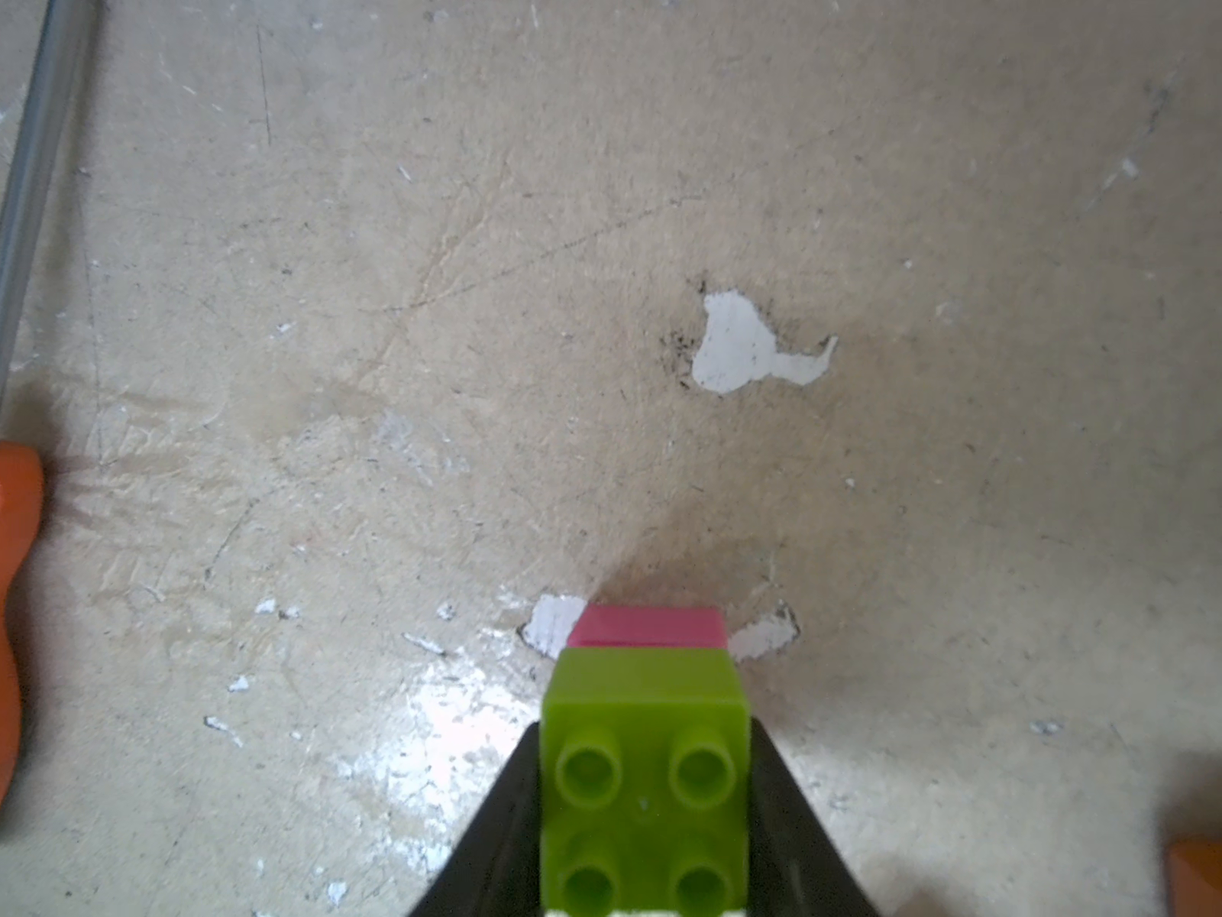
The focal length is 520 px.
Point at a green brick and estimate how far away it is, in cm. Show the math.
Position in the image: (644, 714)
Edges: (542, 782), (747, 782)
Apparent size = 747 - 542 = 205 px
Physical size: about 3.1 cm
Distance = focal length * physical size / apparent size = 520 * 3.1 / 205 = 7.9 cm
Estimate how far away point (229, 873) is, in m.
0.13
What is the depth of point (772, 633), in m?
0.12
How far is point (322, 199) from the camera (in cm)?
12.1
